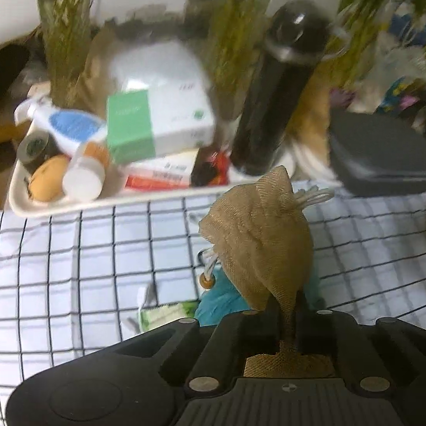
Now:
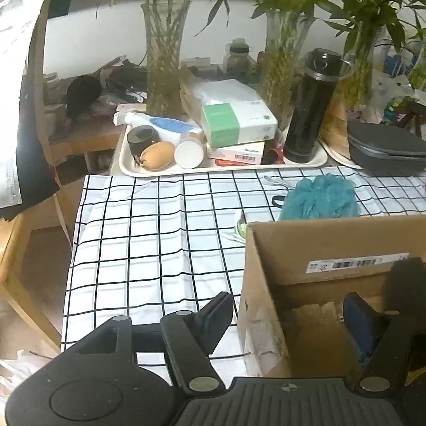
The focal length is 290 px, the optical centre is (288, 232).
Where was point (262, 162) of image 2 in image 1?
[192, 183]
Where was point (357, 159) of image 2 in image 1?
[339, 171]
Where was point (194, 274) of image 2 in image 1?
hidden
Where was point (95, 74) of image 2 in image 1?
[29, 37]
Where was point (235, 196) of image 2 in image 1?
[146, 249]
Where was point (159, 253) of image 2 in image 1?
[51, 349]
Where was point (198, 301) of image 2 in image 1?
hidden
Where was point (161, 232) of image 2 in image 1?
[49, 314]
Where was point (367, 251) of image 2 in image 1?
out of view
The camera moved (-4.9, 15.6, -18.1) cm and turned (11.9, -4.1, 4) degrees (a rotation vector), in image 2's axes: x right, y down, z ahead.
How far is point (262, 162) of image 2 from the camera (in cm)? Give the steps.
Match in image 1: (192, 183)
Lens distortion: too large to triangulate
Estimated depth ≈ 55.8 cm
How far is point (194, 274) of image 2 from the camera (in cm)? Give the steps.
Match in image 1: hidden, so can't triangulate
Estimated depth ≈ 36.9 cm
